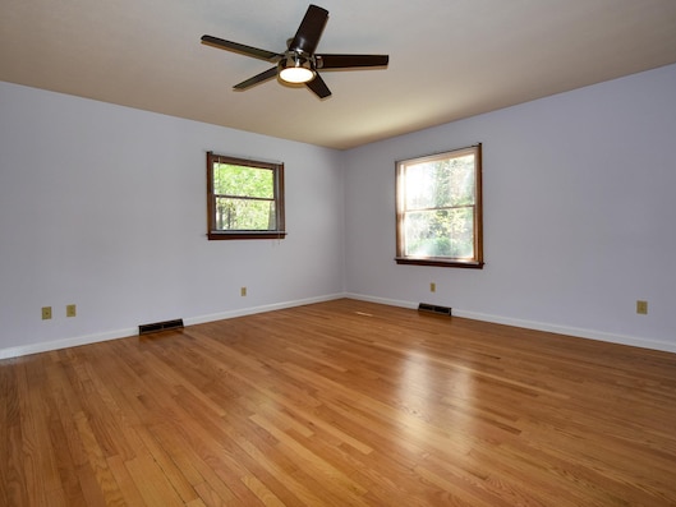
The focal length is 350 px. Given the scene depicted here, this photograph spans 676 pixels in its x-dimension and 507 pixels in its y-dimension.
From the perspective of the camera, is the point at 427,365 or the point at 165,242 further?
the point at 165,242

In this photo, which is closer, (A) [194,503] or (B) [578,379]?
(A) [194,503]

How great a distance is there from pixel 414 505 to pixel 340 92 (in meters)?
3.32

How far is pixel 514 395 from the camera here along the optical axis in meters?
2.31

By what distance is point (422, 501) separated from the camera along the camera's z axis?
139 cm

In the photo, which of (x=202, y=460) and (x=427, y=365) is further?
(x=427, y=365)

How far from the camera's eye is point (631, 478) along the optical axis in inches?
59.9

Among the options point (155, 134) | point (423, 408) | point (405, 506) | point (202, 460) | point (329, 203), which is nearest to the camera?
point (405, 506)

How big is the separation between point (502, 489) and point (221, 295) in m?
3.83

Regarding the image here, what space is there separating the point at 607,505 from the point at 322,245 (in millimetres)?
4725

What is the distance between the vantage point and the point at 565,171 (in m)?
3.69

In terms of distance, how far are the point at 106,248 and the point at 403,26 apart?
3.49 metres

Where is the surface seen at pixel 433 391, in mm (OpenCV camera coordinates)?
(642, 929, 2378)

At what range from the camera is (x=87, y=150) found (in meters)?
3.51

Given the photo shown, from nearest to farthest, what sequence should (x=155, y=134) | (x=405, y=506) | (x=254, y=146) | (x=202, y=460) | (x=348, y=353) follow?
(x=405, y=506)
(x=202, y=460)
(x=348, y=353)
(x=155, y=134)
(x=254, y=146)

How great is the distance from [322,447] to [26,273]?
129 inches

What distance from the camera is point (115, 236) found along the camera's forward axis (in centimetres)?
370

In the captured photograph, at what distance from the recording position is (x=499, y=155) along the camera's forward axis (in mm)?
4176

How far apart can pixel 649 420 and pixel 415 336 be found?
6.30 feet

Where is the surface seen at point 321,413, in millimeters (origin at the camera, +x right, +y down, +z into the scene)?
(-102, 953, 2086)

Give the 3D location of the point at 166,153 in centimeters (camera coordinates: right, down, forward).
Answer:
(-202, -118, 406)

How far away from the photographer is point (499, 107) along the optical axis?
408cm

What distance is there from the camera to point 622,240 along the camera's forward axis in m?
3.38
